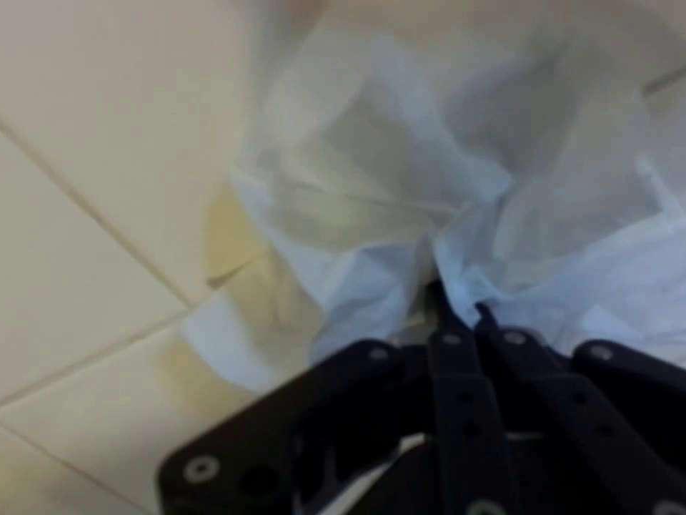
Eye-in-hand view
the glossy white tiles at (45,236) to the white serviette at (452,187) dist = 4.8 inches
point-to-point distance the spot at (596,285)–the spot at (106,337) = 6.4 inches
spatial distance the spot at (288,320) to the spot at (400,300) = 1.6 inches
